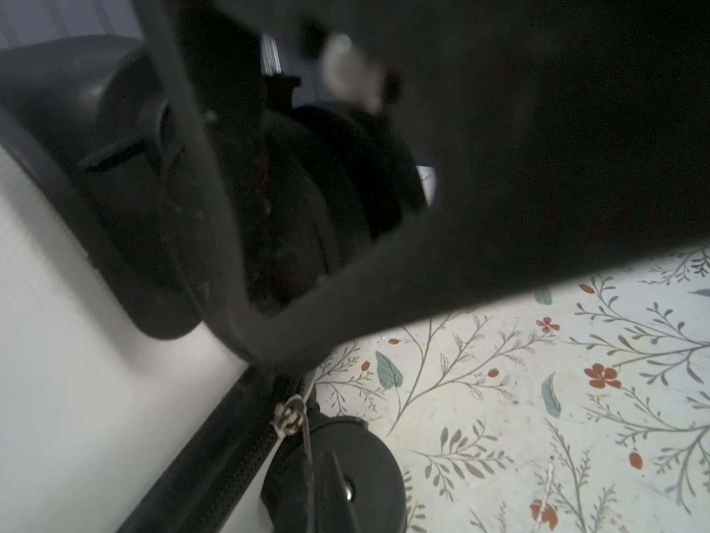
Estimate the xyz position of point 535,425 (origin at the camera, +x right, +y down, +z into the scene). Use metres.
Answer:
(0.106, 0.090, 0.220)

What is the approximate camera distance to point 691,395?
0.752ft

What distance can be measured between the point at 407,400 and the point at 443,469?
0.04 meters

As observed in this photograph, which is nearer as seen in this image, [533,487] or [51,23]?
[533,487]

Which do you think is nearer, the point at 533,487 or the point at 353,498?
the point at 353,498

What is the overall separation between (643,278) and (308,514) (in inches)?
13.33

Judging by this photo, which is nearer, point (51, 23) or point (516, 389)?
point (516, 389)

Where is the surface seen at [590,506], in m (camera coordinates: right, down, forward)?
(0.118, 0.114, 0.188)

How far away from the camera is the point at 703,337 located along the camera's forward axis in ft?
0.85

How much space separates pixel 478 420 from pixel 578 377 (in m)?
0.07

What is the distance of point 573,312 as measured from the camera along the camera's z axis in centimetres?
28.5

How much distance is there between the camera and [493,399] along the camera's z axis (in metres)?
0.23

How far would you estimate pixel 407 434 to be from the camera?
22.0 cm

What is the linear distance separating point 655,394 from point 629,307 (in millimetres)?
73

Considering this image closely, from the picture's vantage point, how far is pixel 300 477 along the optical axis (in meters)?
0.08

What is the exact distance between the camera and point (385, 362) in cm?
26.2

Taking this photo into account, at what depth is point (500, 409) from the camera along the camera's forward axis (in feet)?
0.75

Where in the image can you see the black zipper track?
(194,489)
